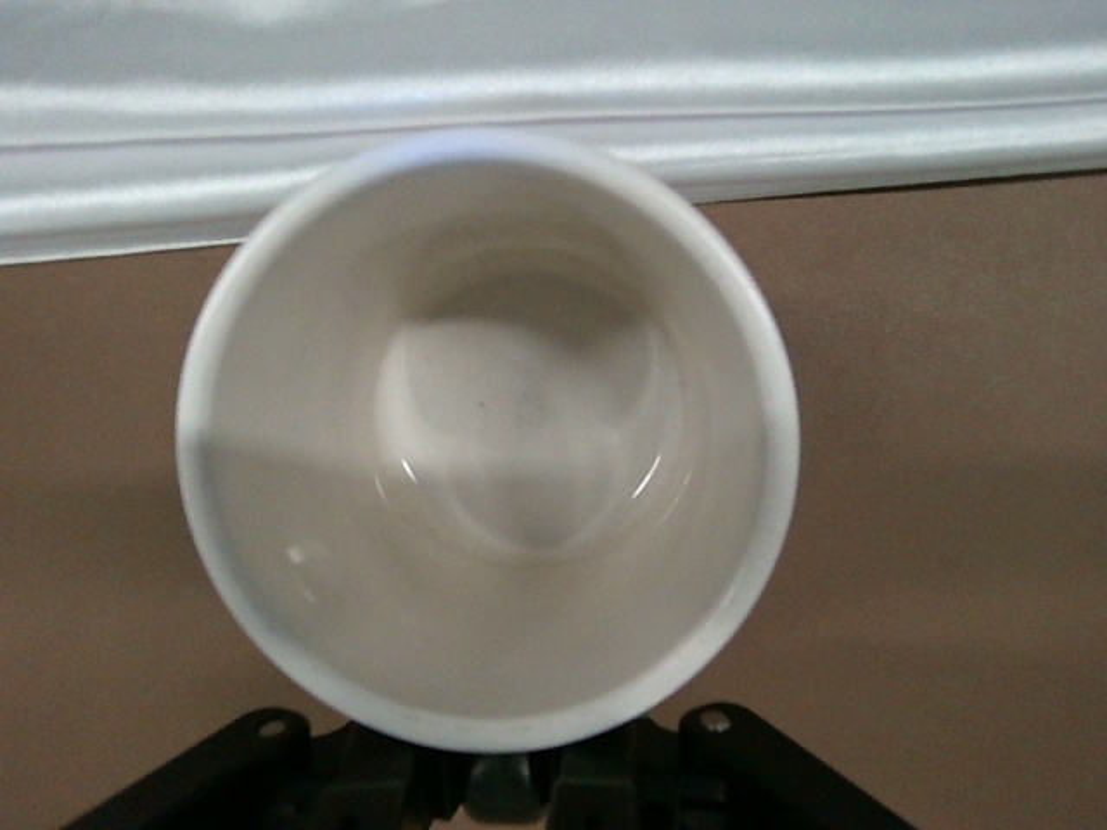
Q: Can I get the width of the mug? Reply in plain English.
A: The width across the mug works out to 10 centimetres.
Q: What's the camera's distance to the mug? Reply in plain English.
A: From the look of it, the mug is 18 centimetres from the camera.
